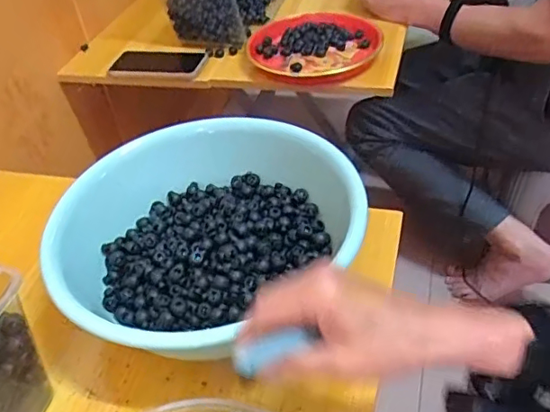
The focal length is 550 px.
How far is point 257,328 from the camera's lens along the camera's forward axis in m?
0.343

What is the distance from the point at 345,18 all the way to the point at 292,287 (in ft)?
2.466

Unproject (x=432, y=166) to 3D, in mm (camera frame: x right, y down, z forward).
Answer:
(302, -75, 1060)

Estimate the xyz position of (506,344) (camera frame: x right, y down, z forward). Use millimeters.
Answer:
(137, 82, 329)

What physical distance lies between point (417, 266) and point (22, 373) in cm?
89.3

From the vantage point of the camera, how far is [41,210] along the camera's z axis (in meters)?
0.738

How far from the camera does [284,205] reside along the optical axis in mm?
608

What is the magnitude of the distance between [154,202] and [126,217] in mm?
40

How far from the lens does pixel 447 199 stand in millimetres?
1051

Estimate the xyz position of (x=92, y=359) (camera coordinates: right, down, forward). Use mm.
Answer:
(-179, 150, 533)

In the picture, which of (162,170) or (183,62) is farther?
(183,62)

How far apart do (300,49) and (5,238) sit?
0.546 metres

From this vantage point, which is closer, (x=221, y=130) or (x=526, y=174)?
(x=221, y=130)

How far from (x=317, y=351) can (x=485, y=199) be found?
818 millimetres

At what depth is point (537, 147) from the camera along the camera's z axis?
0.927 m

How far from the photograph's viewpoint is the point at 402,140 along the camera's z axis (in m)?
1.071

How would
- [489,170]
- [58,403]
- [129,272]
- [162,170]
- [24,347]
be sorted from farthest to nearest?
[489,170], [162,170], [129,272], [58,403], [24,347]

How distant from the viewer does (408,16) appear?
99.8 centimetres

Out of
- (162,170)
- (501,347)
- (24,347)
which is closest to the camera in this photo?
(501,347)

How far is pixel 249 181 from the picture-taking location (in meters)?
0.649

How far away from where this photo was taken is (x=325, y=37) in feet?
3.103

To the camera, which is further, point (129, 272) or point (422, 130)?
point (422, 130)

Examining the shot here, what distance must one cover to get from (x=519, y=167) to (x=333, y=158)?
56.7 cm
